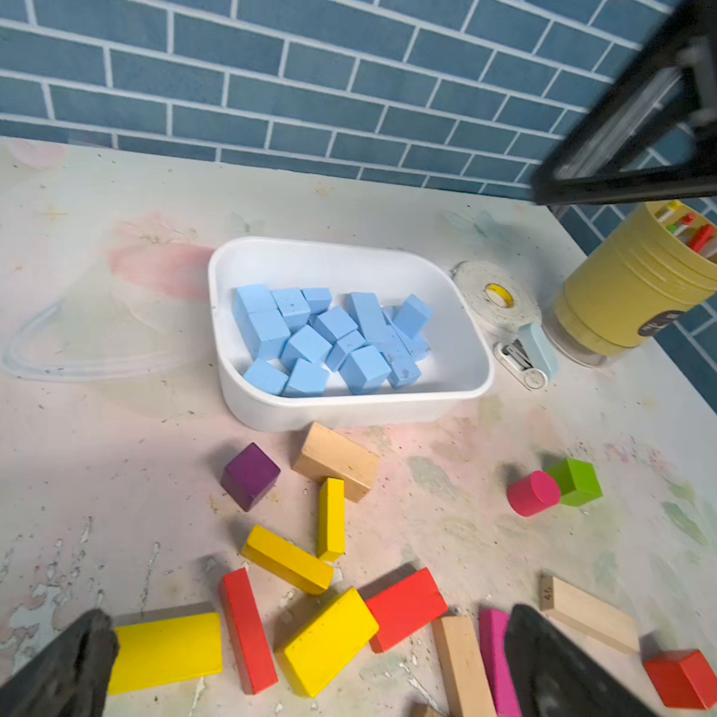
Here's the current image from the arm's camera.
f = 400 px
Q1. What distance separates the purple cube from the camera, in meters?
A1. 0.277 meters

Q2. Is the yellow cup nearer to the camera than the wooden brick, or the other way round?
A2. the wooden brick

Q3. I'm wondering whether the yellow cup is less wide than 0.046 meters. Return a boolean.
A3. false

